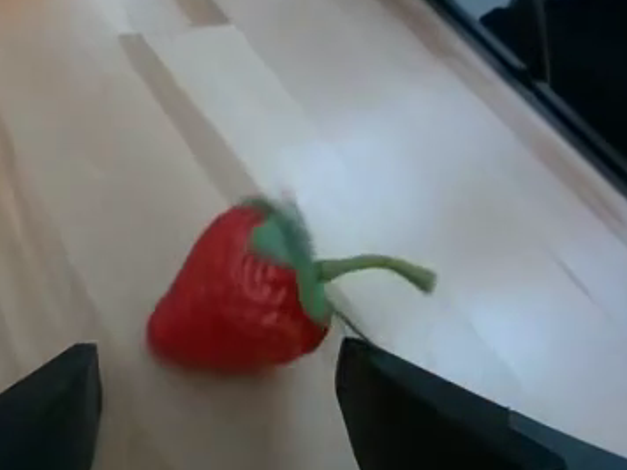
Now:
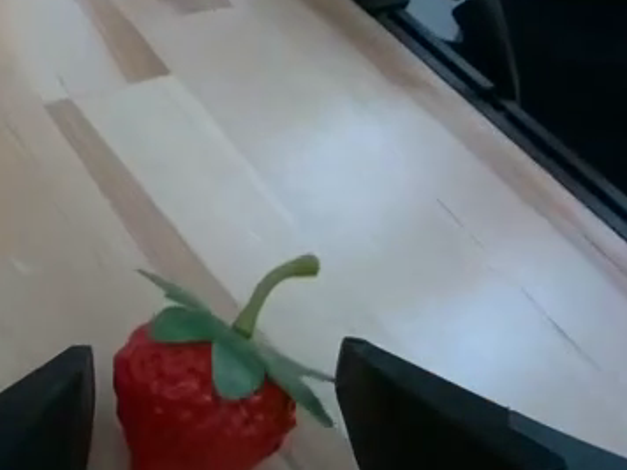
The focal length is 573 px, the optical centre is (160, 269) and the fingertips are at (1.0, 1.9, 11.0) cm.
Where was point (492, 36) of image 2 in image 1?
[529, 18]
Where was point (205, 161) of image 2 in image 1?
[261, 101]
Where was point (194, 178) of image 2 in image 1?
[251, 115]
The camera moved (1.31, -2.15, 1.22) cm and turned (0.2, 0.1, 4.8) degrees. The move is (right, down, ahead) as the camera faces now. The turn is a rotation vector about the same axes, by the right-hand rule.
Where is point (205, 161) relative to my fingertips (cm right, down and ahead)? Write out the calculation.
Same point in image 1: (261, 101)
Lens distortion: small
Without the rotation = (261, 101) rotated by (-0.2, -0.1, -4.8) degrees = (246, 95)
Disparity in y = 95 − 161 = -66 px
Pixels from centre = 95 − 269 = -174 px
Depth = (focal length × move down − pixels from centre × move ahead) ÷ disparity = (573 × (-2.15) − (-174) × 1.22) ÷ (-66) = (-1231.95 − (-212.28)) ÷ (-66) = -1019.67 ÷ (-66) = 15.4 cm
Right of the camera = (x − centre x) × depth ÷ focal length = (205 − 160) × 15.4 ÷ 573 = 1.2 cm
Down from the camera = (y − centre y) × depth ÷ focal length = (161 − 269) × 15.4 ÷ 573 = -2.9 cm
From the fingertips = (right, down, depth) − fingertips = (1.2, -2.9, 15.4) − (1.0, 1.9, 11.0) = (0.2, -4.8, 4.4) cm
Between the fingers? no
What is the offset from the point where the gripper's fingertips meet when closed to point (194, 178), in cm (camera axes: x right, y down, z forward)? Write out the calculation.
Same point in image 1: (251, 115)
Lens distortion: small
Without the rotation = (251, 115) rotated by (-0.2, -0.1, -4.8) degrees = (237, 110)
Disparity in y = 110 − 178 = -68 px
Pixels from centre = 110 − 269 = -159 px
Depth = (focal length × move down − pixels from centre × move ahead) ÷ disparity = (573 × (-2.15) − (-159) × 1.22) ÷ (-68) = (-1231.95 − (-193.98)) ÷ (-68) = -1037.97 ÷ (-68) = 15.3 cm
Right of the camera = (x − centre x) × depth ÷ focal length = (194 − 160) × 15.3 ÷ 573 = 0.9 cm
Down from the camera = (y − centre y) × depth ÷ focal length = (178 − 269) × 15.3 ÷ 573 = -2.4 cm
From the fingertips = (right, down, depth) − fingertips = (0.9, -2.4, 15.3) − (1.0, 1.9, 11.0) = (-0.1, -4.3, 4.3) cm
Between the fingers? no
